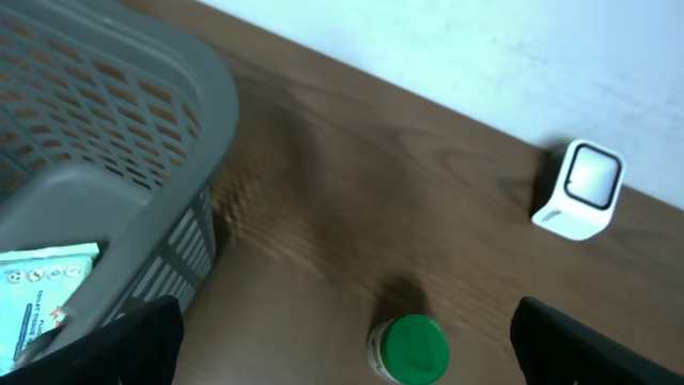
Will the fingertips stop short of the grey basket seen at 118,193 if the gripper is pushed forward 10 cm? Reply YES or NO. YES
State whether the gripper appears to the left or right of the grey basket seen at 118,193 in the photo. right
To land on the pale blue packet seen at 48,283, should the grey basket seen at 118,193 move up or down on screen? down
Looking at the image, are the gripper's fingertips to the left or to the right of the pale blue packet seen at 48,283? right
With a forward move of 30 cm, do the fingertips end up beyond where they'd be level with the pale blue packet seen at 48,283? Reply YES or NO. YES
